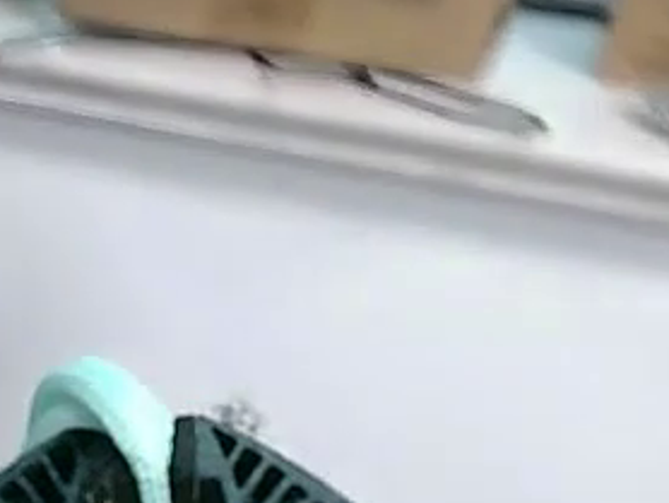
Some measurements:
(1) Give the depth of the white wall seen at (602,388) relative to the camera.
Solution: Approx. 52 centimeters
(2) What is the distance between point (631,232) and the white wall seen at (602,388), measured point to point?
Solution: Approx. 9 centimeters
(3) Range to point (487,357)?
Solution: Approx. 52 centimeters
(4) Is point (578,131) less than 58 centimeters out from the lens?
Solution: Yes
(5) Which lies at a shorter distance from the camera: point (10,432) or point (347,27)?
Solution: Point (347,27)
